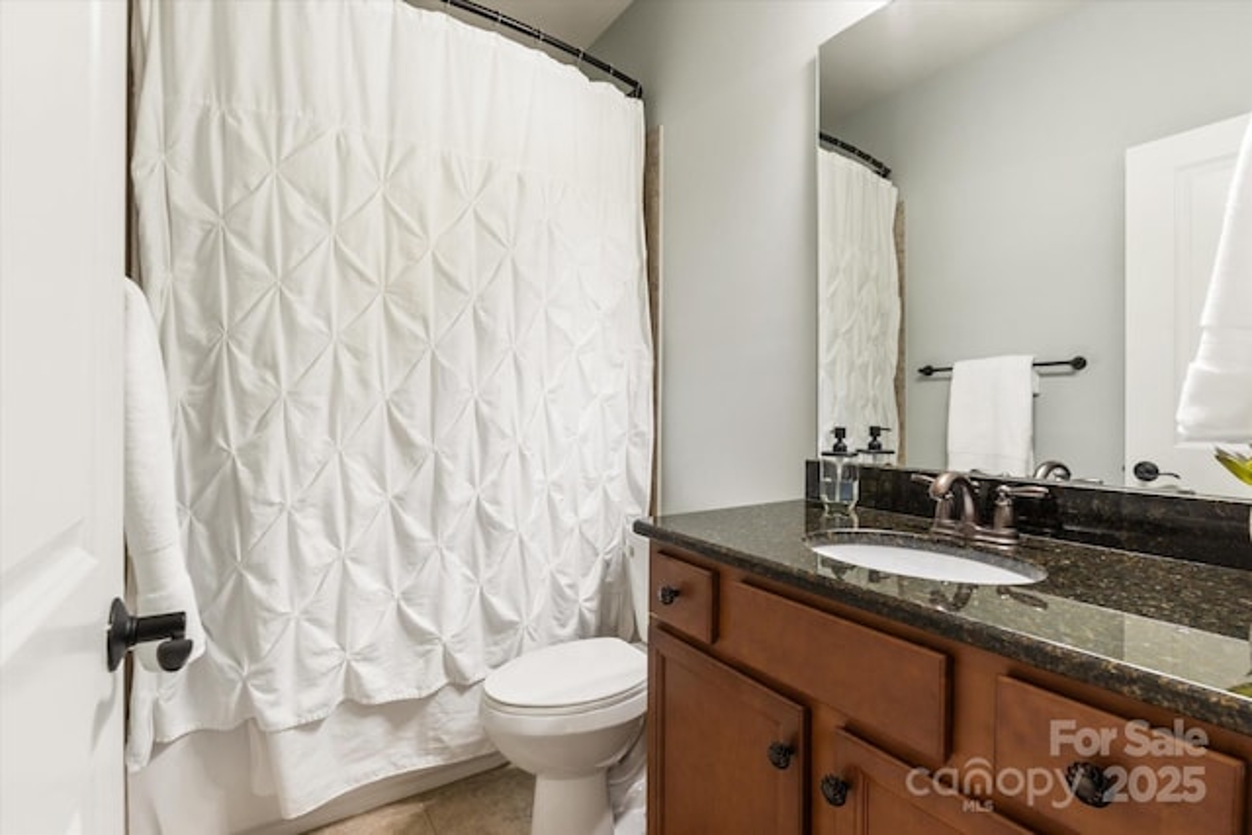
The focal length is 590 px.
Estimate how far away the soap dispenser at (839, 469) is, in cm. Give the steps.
Edges: (839, 425), (839, 512)
Actual span ≈ 21.4 cm
Apparent span = 512 - 425 = 87 px
Depth = focal length · actual span / apparent span = 590 · 21.4 / 87 = 145.1 cm
